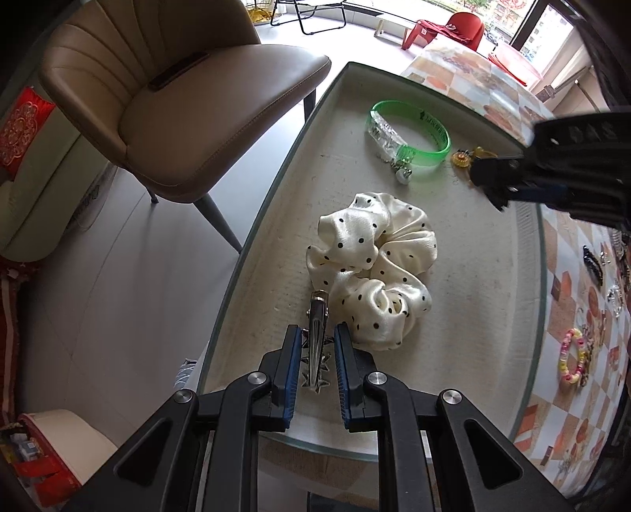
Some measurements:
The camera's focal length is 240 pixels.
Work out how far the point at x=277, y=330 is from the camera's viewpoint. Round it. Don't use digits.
Fourteen centimetres

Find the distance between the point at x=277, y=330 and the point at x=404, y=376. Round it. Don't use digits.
Nine centimetres

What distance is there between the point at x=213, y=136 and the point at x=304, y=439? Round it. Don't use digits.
Forty-one centimetres

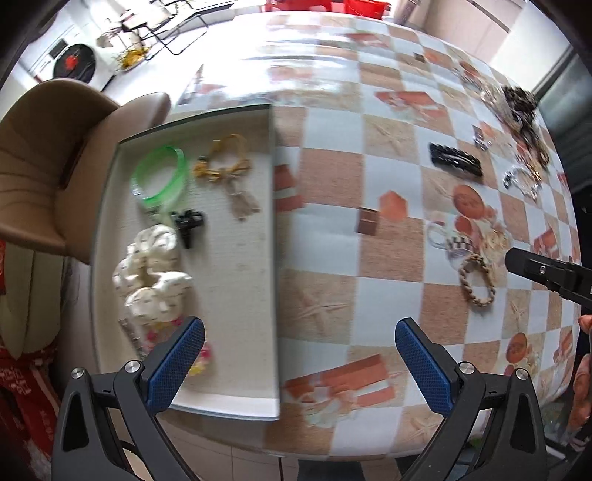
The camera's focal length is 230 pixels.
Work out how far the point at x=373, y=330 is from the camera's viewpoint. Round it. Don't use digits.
Nineteen centimetres

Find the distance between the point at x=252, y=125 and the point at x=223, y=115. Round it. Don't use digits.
Three centimetres

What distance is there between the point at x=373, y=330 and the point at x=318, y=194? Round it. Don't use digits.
Fourteen centimetres

